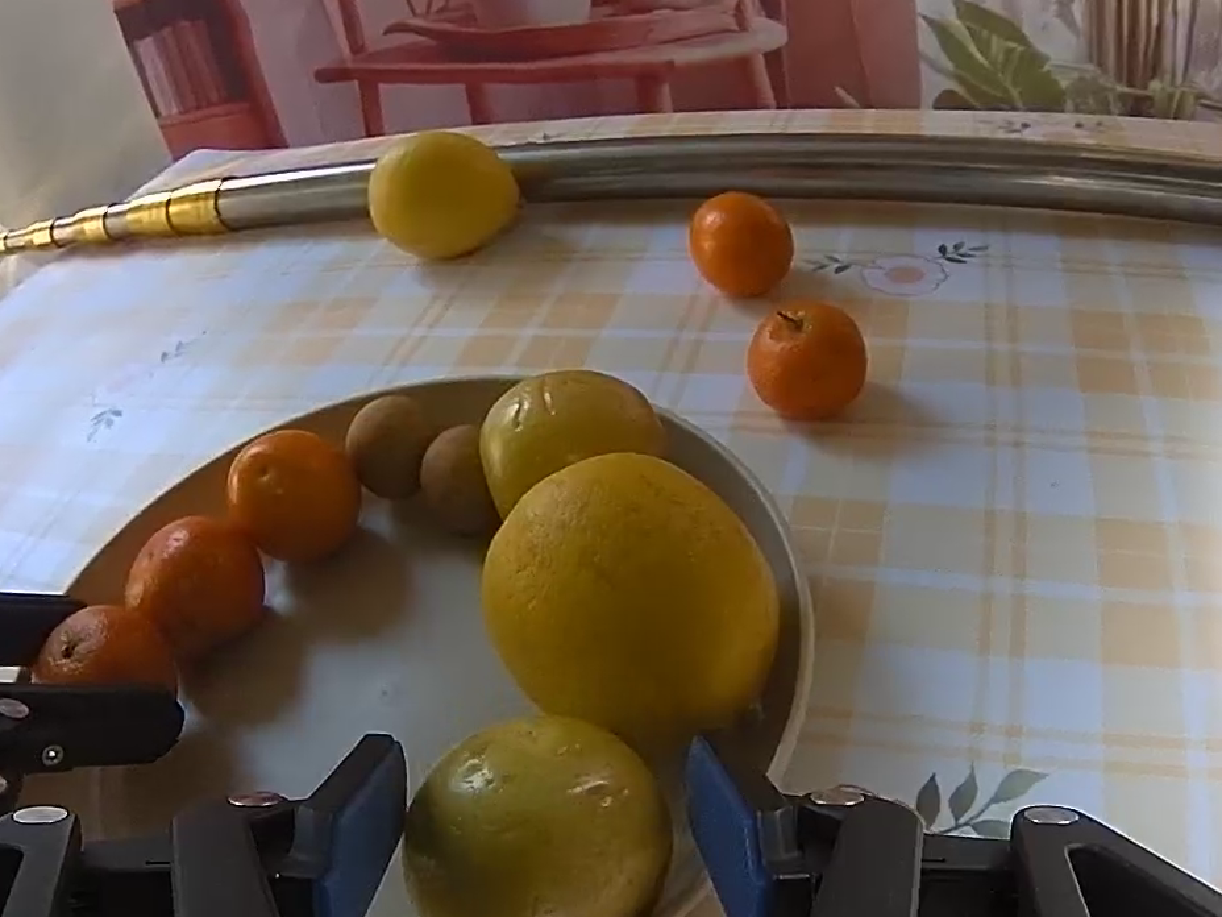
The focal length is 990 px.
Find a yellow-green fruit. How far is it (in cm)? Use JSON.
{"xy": [539, 849], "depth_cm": 12.9}
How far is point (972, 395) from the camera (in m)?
0.273
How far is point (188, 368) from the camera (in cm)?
39.7
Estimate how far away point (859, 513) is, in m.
0.250
